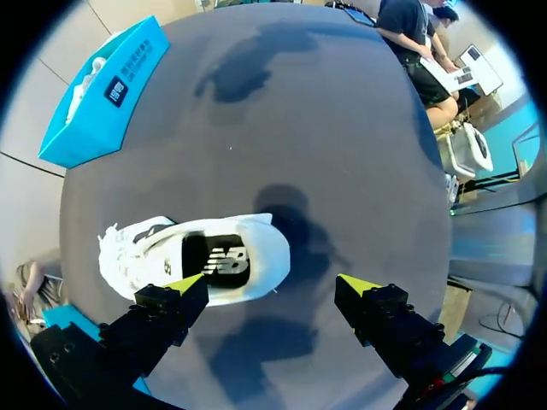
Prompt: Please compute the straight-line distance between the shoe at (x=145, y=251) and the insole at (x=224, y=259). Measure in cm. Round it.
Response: About 8 cm

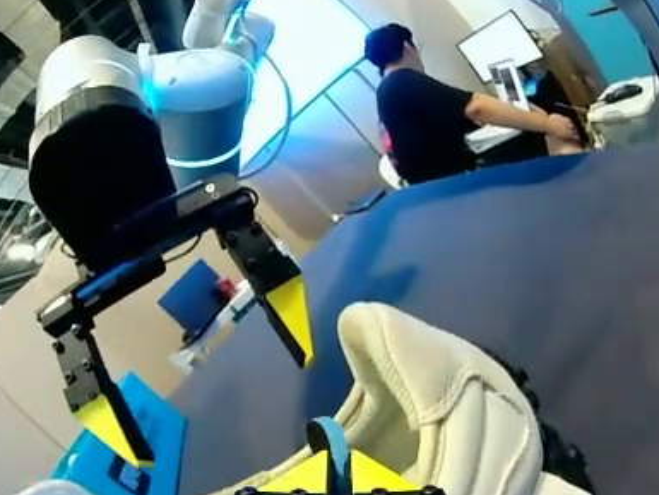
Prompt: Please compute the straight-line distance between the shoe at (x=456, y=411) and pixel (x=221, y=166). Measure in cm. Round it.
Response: About 33 cm

